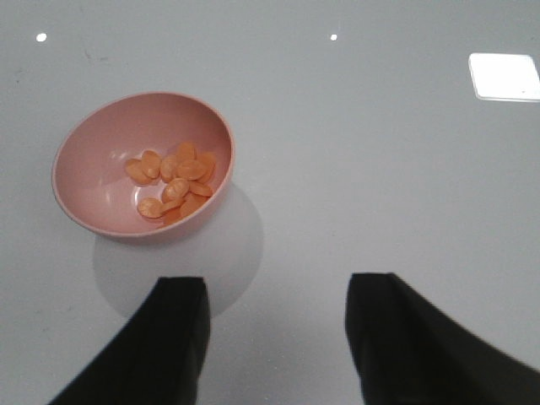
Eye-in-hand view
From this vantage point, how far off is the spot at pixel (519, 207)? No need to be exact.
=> Close to 0.34 meters.
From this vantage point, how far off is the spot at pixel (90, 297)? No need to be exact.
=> Close to 0.31 meters.
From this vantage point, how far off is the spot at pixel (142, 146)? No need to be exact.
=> Close to 0.36 meters.
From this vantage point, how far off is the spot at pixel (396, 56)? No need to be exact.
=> Close to 0.44 meters.
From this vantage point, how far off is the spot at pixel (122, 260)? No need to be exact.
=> Close to 0.33 meters.
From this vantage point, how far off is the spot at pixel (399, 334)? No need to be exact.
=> Close to 0.09 meters.
